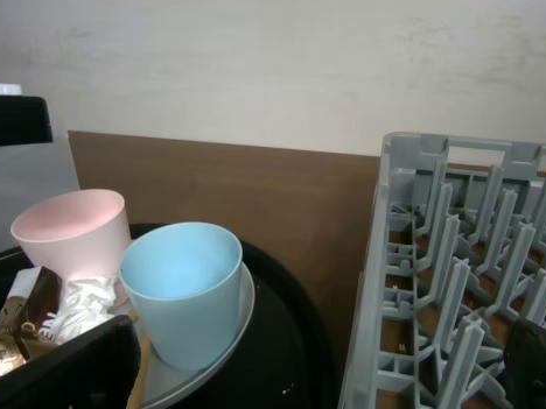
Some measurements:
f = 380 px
**Question:** If the photo is flipped horizontally, on which side of the pink cup at (84, 245) would the small blue cup at (181, 265) appear: right or left?
**Answer:** left

**Question:** Starting at the small blue cup at (181, 265) in the picture, which direction, left or right, leads horizontally to the pink cup at (84, 245)?
**Answer:** left

